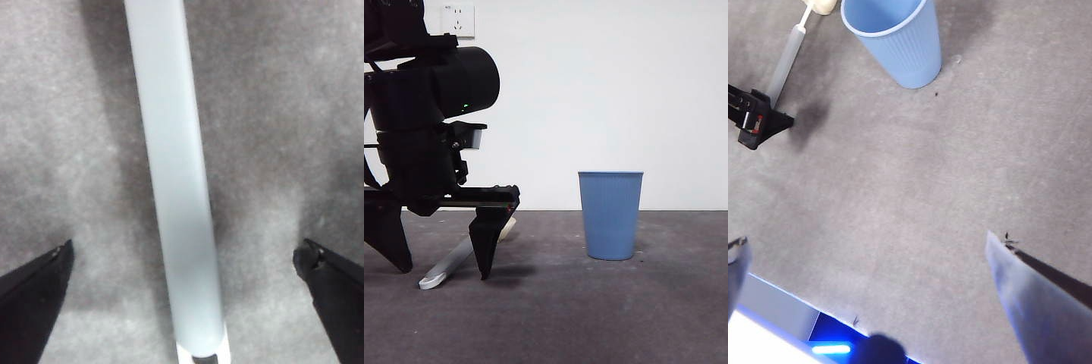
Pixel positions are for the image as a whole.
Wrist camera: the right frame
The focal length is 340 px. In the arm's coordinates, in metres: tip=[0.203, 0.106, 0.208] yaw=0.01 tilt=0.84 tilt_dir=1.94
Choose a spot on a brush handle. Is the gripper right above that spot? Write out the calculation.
Brush handle: at (787, 63)
Where the gripper would land: (950, 291)
Gap right in the picture ≈ -0.189 m
Gap up in the picture ≈ 0.291 m
Picture right, in the arm's axes = (cos(yaw), sin(yaw)) = (cos(0.01), sin(0.01)) = (1.000, 0.010)
Picture up, in the arm's axes = (-sin(yaw), cos(yaw)) = (-0.010, 1.000)
Move = gap right × picture right + gap up × picture up = -0.189 × (1.000, 0.010) + 0.291 × (-0.010, 1.000) = (-0.192, 0.289) m
New position = tip + move = (0.203, 0.106) + (-0.192, 0.289) = (0.011, 0.395) m
Length of the move = √((-0.192)² + 0.289²) = 0.347 m
Lined up (within 0.02 m)? 0.347 ≥ 0.02, so no
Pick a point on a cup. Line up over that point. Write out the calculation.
Cup: at (897, 38)
Where the gripper would land: (950, 291)
Gap right in the picture ≈ -0.013 m
Gap up in the picture ≈ 0.195 m
Picture right, in the arm's axes = (cos(yaw), sin(yaw)) = (cos(0.01), sin(0.01)) = (1.000, 0.010)
Picture up, in the arm's axes = (-sin(yaw), cos(yaw)) = (-0.010, 1.000)
Move = gap right × picture right + gap up × picture up = -0.013 × (1.000, 0.010) + 0.195 × (-0.010, 1.000) = (-0.015, 0.195) m
New position = tip + move = (0.203, 0.106) + (-0.015, 0.195) = (0.188, 0.301) m
Length of the move = √((-0.015)² + 0.195²) = 0.196 m
Lined up to begin with (within 0.02 m)? 0.196 ≥ 0.02, so no
